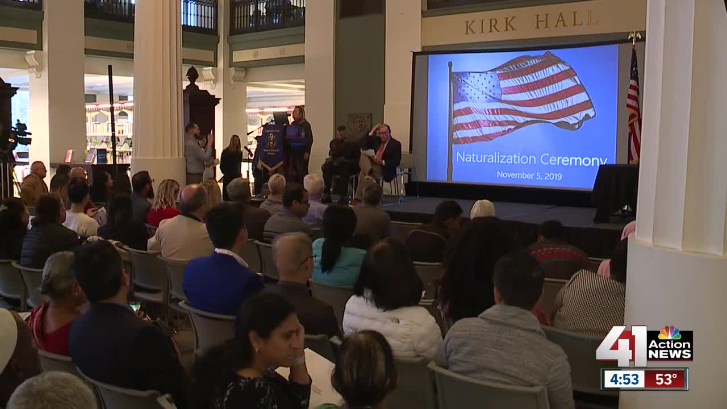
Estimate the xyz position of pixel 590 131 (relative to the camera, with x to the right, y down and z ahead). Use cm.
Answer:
(323, -104, 1051)

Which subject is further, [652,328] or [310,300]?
[310,300]

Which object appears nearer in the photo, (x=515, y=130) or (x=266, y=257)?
(x=266, y=257)

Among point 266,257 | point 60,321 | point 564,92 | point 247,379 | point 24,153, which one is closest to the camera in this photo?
point 247,379

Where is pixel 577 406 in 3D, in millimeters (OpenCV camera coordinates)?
(915, 862, 3156)

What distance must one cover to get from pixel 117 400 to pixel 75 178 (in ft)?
16.4

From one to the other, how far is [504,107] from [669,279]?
29.8ft

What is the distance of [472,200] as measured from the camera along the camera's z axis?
37.9 ft

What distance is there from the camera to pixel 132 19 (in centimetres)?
1673

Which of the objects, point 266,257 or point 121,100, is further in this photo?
point 121,100

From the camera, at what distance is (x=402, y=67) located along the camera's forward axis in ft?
42.7

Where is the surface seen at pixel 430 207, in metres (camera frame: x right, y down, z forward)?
(0.89, 0.03, 9.74)

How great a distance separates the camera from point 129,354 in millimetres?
2488

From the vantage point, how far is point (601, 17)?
1082 centimetres

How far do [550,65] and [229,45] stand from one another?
31.8ft

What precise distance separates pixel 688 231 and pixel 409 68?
10.7m

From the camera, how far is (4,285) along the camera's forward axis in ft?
16.2

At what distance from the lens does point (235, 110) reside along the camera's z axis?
18.4 m

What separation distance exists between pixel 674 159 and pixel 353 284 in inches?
77.7

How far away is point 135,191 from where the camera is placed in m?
6.64

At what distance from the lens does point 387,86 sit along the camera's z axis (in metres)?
13.2

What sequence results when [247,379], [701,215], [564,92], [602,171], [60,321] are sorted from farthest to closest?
[564,92] > [602,171] > [60,321] > [701,215] > [247,379]

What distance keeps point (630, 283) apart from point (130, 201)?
13.9 ft
